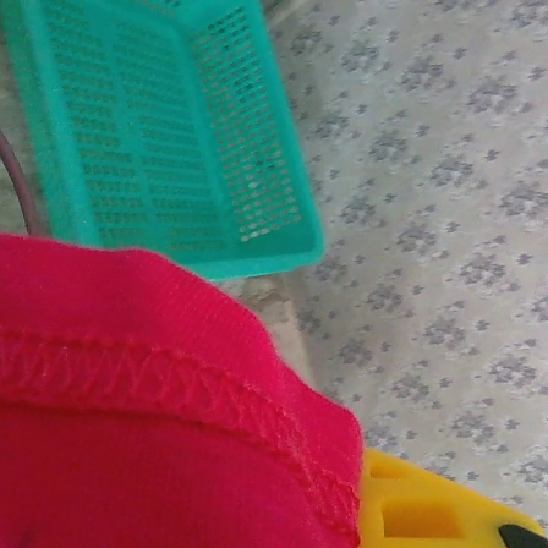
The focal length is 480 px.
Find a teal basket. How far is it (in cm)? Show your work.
Pixel: (158, 113)
Opposite edges: (37, 160), (287, 101)
Apparent size = √((287 - 37)² + (160 - 101)²) = 257 px
Physical size ≈ 25.1 cm
Distance = focal length · physical size / apparent size = 480 · 25.1 / 257 = 46.9 cm
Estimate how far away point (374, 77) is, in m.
0.567
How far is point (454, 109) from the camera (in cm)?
52.0
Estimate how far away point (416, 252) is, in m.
0.569
